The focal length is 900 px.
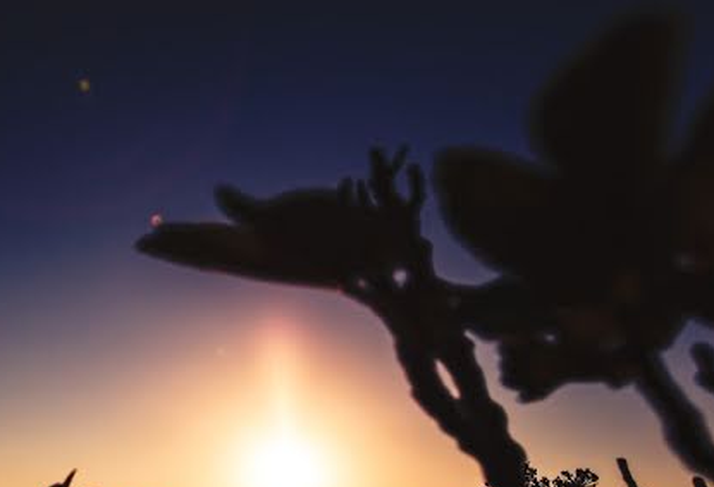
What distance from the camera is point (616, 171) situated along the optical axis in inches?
22.0

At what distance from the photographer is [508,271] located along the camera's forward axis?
64 cm

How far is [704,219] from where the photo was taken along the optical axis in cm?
61

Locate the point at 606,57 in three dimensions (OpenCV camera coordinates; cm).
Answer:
(13, -10, 51)

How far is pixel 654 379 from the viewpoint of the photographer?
697 millimetres

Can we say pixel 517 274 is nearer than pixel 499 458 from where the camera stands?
Yes

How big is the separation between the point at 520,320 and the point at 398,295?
11 cm

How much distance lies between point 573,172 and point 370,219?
0.75 feet

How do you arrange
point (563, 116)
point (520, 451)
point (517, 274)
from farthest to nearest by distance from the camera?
point (520, 451)
point (517, 274)
point (563, 116)

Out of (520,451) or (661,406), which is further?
(520,451)

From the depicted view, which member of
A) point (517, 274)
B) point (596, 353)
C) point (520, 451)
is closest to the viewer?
point (517, 274)

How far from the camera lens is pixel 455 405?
83 cm

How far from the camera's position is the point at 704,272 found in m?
0.67

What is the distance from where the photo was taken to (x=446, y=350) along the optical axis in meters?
0.82

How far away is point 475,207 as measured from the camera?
608 mm

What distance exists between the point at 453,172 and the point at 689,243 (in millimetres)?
165

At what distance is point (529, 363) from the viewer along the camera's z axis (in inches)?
30.5

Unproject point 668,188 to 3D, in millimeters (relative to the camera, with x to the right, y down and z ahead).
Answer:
(196, -33, 598)

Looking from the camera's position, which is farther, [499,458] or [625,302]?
[499,458]

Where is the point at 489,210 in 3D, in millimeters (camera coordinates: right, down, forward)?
(86, -20, 607)

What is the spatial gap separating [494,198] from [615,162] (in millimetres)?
81

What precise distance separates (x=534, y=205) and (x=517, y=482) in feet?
1.12

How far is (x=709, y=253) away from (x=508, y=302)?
0.14 metres
